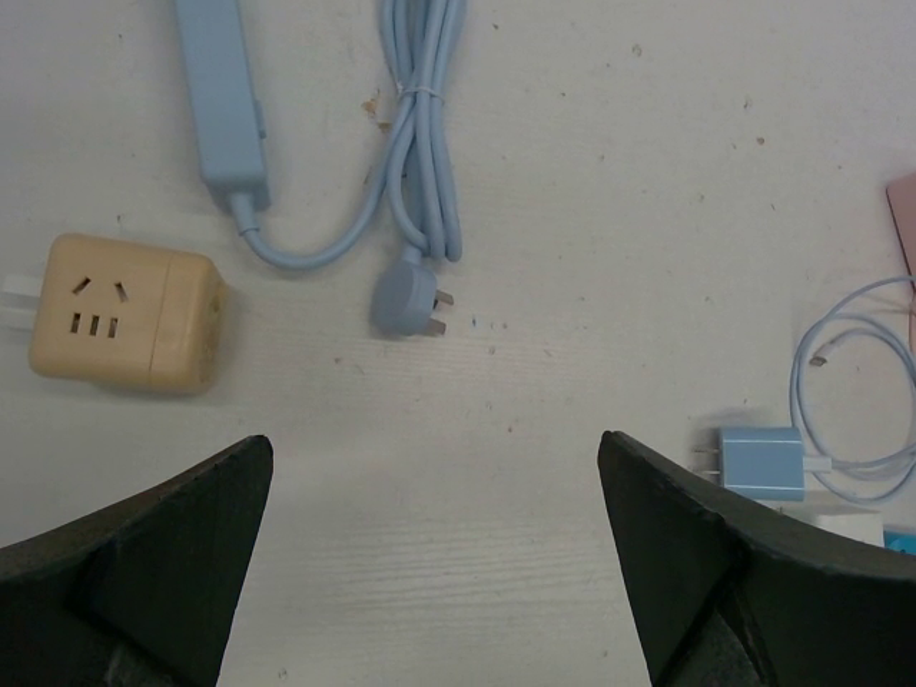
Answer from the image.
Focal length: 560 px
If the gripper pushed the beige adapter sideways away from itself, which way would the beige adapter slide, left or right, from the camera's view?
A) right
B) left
B
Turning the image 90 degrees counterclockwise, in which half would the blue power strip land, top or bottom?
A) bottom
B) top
A
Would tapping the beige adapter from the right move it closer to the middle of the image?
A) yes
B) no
B
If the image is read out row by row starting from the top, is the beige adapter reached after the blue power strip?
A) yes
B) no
A
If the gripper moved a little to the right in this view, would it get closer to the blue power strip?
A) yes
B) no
B
